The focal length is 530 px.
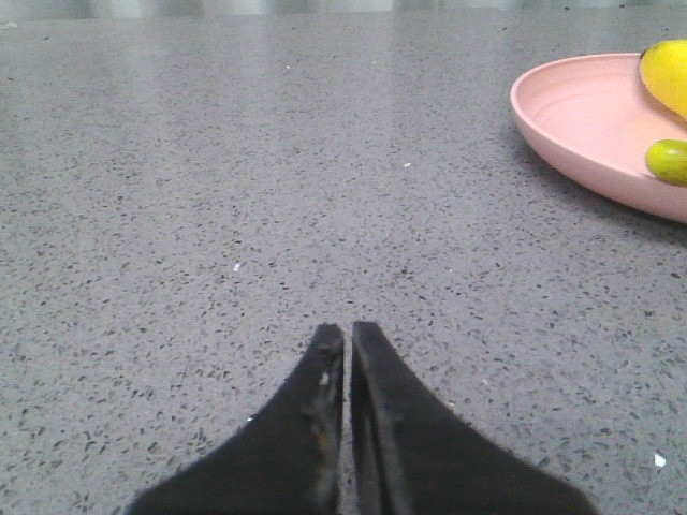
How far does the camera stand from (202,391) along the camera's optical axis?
16.9cm

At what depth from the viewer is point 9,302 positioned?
20.7 cm

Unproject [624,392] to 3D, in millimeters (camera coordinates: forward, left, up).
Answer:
(166, -87, -48)

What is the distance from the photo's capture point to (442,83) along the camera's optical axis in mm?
409

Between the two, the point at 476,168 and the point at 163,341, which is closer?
the point at 163,341

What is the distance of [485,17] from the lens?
586 millimetres

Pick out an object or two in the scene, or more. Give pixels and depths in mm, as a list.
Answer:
- plate (585, 119): 330 mm
- banana (668, 73): 320 mm

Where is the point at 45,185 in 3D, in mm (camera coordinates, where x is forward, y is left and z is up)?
(285, 159, 27)

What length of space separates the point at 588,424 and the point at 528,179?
0.151 m

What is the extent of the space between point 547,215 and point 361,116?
15.4 centimetres

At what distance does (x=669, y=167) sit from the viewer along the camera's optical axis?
212mm

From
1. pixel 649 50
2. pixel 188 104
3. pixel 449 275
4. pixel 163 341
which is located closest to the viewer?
pixel 163 341

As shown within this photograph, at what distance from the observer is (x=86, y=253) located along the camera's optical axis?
0.760 ft

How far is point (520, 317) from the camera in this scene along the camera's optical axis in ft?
0.636

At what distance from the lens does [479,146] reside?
31.3cm

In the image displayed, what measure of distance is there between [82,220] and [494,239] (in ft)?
0.631

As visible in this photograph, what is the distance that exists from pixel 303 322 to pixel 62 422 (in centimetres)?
8.1

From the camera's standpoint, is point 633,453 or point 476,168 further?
point 476,168
